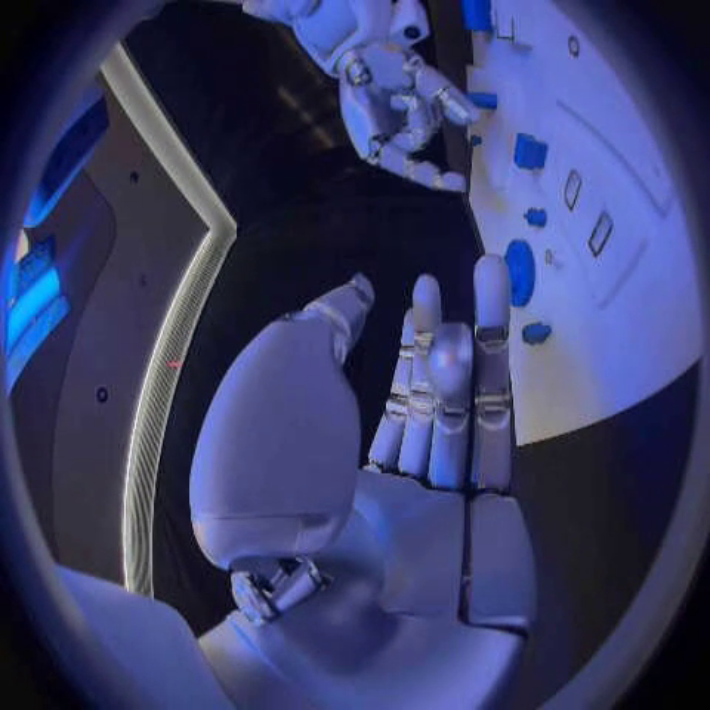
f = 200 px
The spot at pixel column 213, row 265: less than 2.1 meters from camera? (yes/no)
Yes
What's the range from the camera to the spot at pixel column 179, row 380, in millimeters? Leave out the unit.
830
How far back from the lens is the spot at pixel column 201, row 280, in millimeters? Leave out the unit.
984
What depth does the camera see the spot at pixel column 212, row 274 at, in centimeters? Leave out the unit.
105.2
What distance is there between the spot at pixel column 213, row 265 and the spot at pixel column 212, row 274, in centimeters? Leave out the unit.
5.0
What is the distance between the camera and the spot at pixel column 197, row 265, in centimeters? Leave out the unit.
94.8
